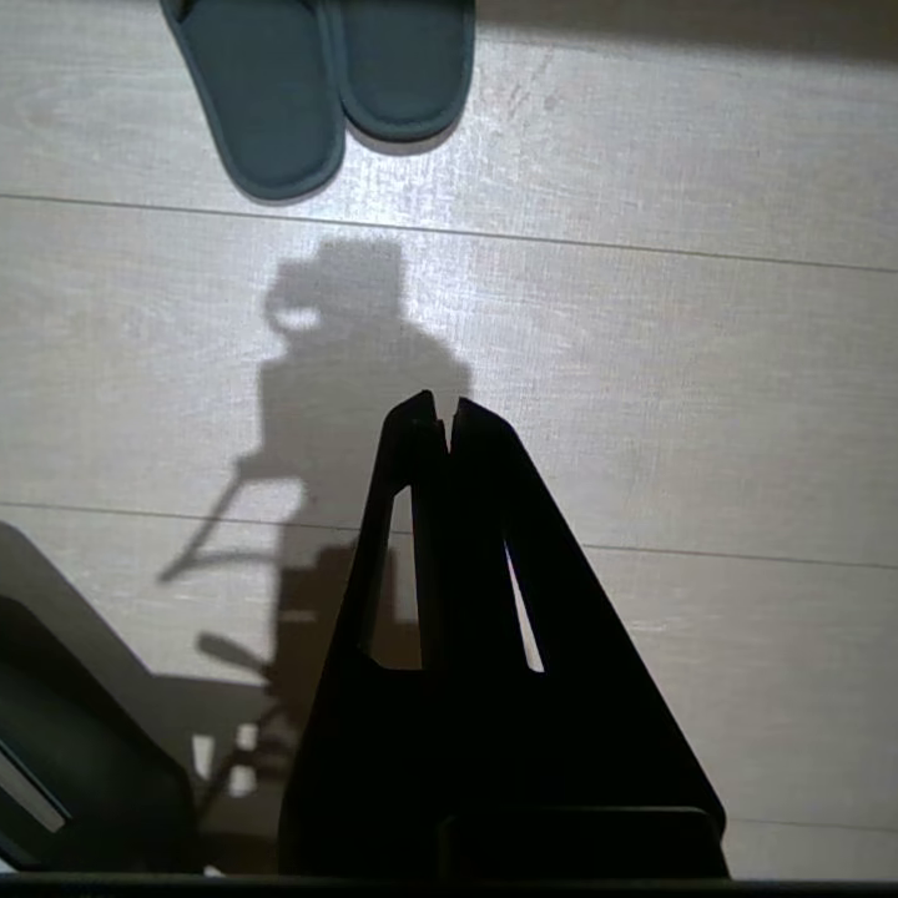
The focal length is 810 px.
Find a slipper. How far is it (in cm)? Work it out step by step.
Pixel: (256, 51)
Edges: (202, 104), (332, 80)
Size in the image = √((332 - 202)² + (104 - 80)²) = 132 px
True size ≈ 8.0 cm
Depth = focal length × true size / size in the image = 810 × 8.0 / 132 = 49.1 cm
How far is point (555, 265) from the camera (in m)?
0.515
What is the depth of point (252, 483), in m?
0.535
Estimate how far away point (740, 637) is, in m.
0.562
